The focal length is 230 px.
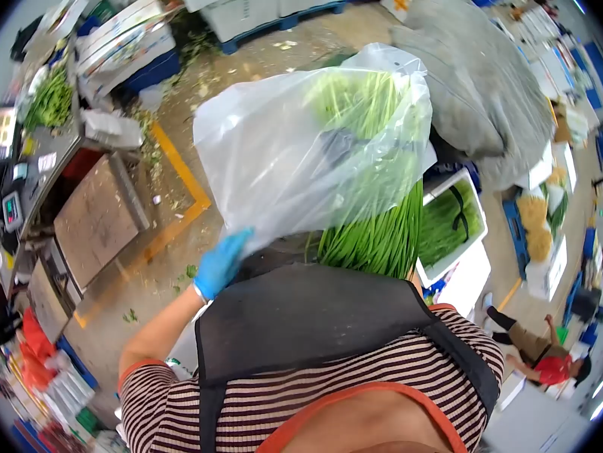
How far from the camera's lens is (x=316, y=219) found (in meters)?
0.373

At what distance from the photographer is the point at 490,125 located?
1.754ft

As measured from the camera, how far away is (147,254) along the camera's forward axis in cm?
134.3

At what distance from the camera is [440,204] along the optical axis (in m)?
1.118

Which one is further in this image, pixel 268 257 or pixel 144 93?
pixel 144 93

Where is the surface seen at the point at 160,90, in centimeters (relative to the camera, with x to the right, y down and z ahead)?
(-101.7, -97.9, 123.6)

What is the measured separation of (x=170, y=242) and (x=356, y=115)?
1.462 m

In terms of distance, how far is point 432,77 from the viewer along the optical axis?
0.537 metres

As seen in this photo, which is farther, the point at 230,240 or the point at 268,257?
the point at 268,257

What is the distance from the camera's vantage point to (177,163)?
1350 mm

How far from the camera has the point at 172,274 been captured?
1.387m

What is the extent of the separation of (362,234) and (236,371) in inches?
10.72

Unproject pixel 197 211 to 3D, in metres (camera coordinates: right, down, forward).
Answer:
(-0.664, -0.098, 1.375)

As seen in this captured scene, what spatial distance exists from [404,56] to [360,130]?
0.182 meters

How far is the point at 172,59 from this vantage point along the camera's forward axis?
1181 mm

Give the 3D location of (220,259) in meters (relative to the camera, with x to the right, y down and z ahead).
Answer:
(-0.154, 0.063, 0.425)

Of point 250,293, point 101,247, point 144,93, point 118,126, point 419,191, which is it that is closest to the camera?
point 250,293

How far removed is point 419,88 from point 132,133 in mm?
1457

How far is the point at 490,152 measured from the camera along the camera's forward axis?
1.940 feet

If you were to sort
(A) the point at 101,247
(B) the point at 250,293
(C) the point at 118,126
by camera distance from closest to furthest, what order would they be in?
(B) the point at 250,293 → (A) the point at 101,247 → (C) the point at 118,126

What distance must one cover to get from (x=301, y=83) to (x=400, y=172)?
206 mm

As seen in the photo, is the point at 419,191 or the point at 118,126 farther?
the point at 118,126

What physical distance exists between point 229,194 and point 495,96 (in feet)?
3.394
